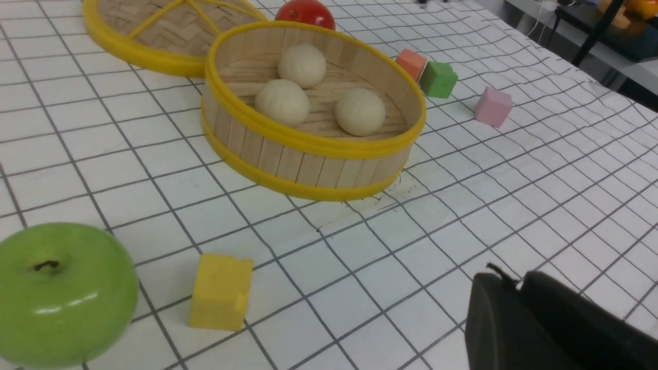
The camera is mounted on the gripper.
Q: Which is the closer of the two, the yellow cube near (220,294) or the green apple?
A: The green apple
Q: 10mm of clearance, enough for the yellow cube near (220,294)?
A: No
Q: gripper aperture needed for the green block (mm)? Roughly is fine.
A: 46mm
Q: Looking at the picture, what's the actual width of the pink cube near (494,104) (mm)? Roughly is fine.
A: 42mm
